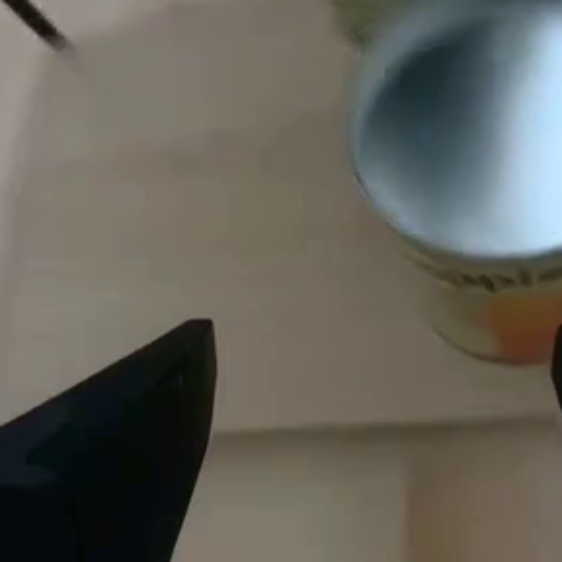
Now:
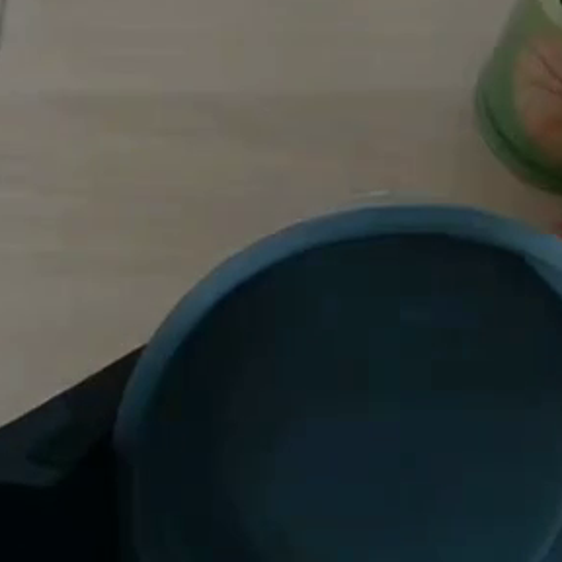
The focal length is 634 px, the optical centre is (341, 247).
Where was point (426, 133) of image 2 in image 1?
[296, 149]
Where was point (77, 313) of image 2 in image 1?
[35, 319]
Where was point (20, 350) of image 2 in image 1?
out of view
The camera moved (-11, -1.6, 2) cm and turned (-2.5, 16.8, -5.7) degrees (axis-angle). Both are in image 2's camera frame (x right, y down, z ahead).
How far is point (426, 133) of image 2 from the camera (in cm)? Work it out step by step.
Match in image 1: (296, 149)
Lens distortion: small
With the camera's turn undone = (296, 149) rotated by (2.5, -16.8, 5.7) degrees = (111, 99)
Shift in x = 111 − 426 = -315 px
Pixels from centre = 111 − 341 = -230 px
Depth = (focal length × move right − pixels from centre × move ahead) / shift = (634 × (-11) − (-230) × 2) / (-315) = (-6974 − (-460)) / (-315) = -6514 / (-315) = 20.7 cm
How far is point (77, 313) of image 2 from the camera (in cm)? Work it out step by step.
Match in image 1: (35, 319)
Lens distortion: small
With the camera's turn undone = (35, 319) rotated by (2.5, -16.8, 5.7) degrees = (-245, 256)
Shift in x = -245 − 77 = -322 px
Pixels from centre = -245 − 341 = -586 px
Depth = (focal length × move right − pixels from centre × move ahead) / shift = (634 × (-11) − (-586) × 2) / (-322) = (-6974 − (-1172)) / (-322) = -5802 / (-322) = 18.0 cm
